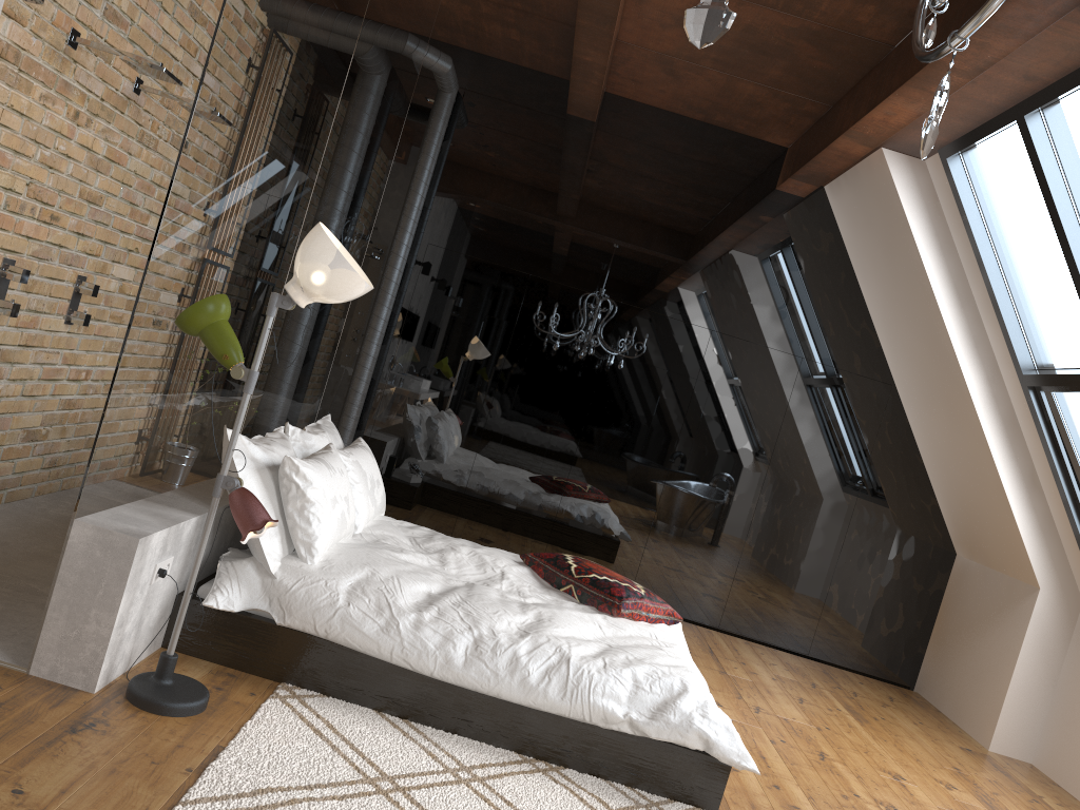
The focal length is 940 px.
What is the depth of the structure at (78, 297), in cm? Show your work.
Endpoints: (83, 275), (69, 325)
Real size ~ 25.4 cm
Size in pixels = sqrt((83 - 69)**2 + (325 - 275)**2) = 52 px
Depth = focal length * real size / size in pixels = 940 * 25.4 / 52 = 459.2 cm
